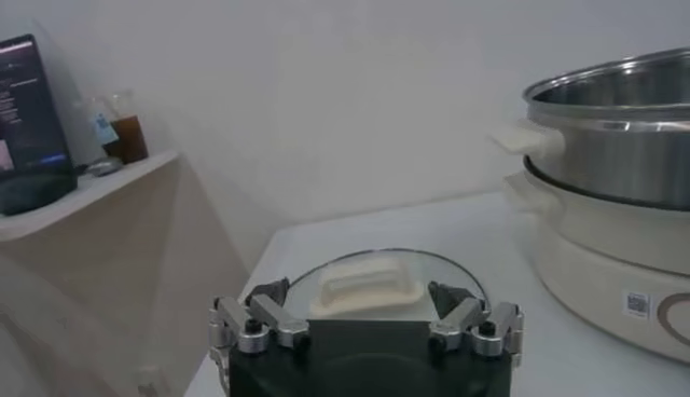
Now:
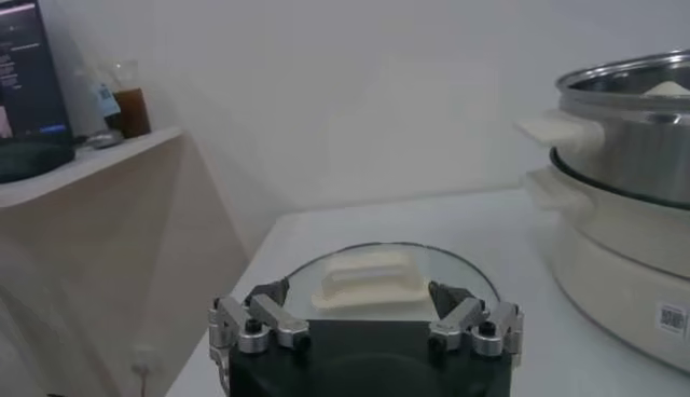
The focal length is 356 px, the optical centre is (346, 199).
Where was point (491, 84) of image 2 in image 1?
[470, 94]
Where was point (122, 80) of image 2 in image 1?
[118, 109]
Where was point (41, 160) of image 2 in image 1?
[46, 191]
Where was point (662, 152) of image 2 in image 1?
[614, 156]
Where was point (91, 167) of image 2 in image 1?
[93, 195]
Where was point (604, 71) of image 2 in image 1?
[567, 79]
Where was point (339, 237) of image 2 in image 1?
[334, 248]
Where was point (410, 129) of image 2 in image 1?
[397, 141]
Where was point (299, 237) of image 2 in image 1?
[296, 250]
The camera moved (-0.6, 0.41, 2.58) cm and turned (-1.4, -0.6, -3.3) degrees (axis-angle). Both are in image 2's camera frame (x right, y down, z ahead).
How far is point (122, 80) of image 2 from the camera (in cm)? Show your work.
In image 1: (118, 109)
Lens distortion: small
With the camera's turn undone = (118, 109) rotated by (1.4, 0.6, 3.3) degrees = (127, 87)
Shift in y = 87 - 80 = 7 px, too small to triangulate
Estimated depth ~ 61.7 cm
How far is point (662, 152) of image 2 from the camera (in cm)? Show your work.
In image 1: (614, 156)
Lens distortion: small
With the camera's turn undone = (614, 156) rotated by (1.4, 0.6, 3.3) degrees = (623, 163)
Shift in x = 623 - 662 = -39 px
Pixels from centre = 623 - 346 = 277 px
Depth = (focal length * move right - pixels from centre * move ahead) / shift = (356 * (-0.6) - 277 * 2.58) / (-39) = (-213.6 - 714.66) / (-39) = -928.26 / (-39) = 23.8 cm
